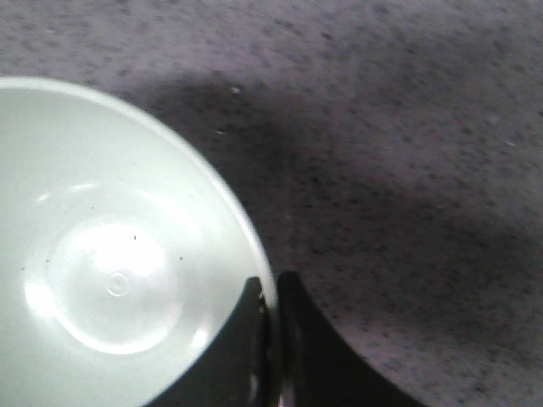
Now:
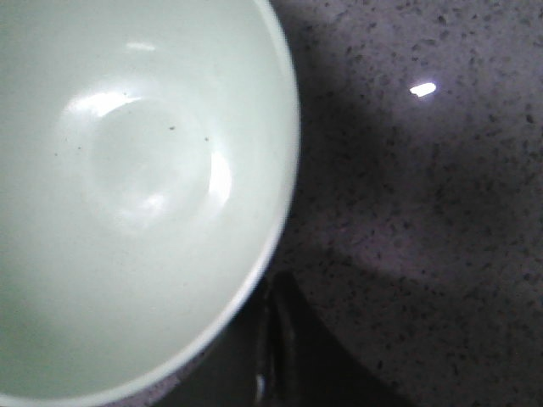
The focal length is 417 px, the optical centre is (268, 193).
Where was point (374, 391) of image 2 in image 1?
on the gripper
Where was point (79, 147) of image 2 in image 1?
out of view
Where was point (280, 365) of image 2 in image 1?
on the gripper
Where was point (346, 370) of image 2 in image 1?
on the gripper
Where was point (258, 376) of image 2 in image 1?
on the gripper
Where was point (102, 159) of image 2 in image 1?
out of view
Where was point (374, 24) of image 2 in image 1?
out of view
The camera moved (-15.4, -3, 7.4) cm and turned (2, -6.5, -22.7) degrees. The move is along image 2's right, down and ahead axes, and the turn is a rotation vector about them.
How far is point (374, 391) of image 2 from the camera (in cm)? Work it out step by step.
Same point in image 1: it moves with the camera, so can't triangulate
Depth by eye ≈ 6.3 cm
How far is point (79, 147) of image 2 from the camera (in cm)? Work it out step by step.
Same point in image 1: out of view, so can't triangulate
Depth by eye ≈ 15.9 cm
